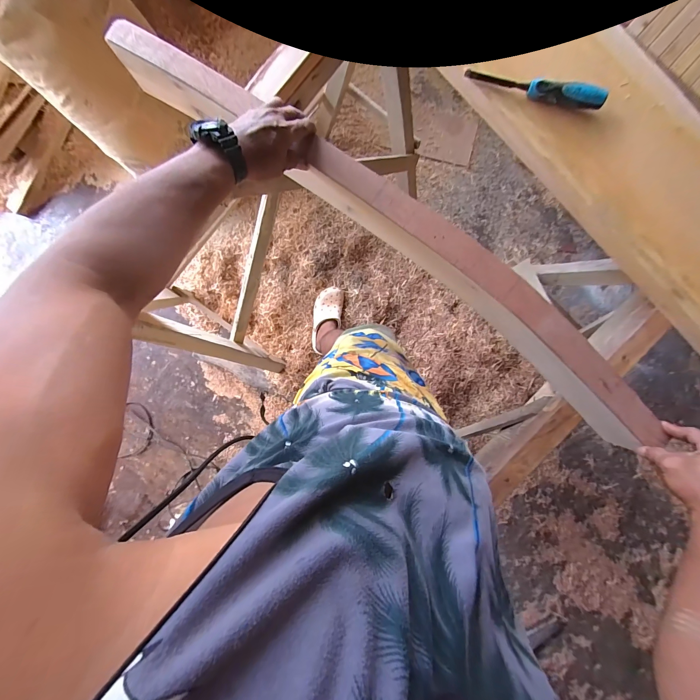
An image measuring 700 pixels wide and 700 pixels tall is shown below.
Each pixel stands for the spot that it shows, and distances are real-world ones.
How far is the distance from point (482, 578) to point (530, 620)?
1895mm

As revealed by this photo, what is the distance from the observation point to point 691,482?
1.384 feet

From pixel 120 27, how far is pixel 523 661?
90.7 centimetres

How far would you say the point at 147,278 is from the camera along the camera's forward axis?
0.291 m

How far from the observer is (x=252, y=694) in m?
0.100

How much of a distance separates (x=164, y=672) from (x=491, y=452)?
69.9 cm

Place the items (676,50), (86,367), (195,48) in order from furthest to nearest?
(195,48) > (676,50) > (86,367)

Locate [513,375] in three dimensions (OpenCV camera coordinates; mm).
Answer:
(760, 120, 1439)

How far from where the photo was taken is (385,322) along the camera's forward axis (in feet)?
4.730

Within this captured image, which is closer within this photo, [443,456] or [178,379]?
[443,456]

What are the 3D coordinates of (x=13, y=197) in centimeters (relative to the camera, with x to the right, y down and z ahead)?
(-156.6, -70.8, 143.6)

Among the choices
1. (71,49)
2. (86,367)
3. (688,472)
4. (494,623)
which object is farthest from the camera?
(71,49)

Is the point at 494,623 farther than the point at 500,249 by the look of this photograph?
No

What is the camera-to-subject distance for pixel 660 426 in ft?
1.667

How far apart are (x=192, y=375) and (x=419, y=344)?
1090 mm

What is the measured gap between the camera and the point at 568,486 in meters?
1.509

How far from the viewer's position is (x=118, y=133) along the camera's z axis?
107.5 cm

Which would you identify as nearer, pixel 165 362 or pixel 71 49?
pixel 71 49

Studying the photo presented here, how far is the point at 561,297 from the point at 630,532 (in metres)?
1.235

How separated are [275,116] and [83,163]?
164.5 cm

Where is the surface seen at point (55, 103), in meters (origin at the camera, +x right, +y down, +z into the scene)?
(-0.945, -0.793, 0.992)

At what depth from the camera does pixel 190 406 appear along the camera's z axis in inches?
58.68

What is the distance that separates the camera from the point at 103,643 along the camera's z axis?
0.091 metres
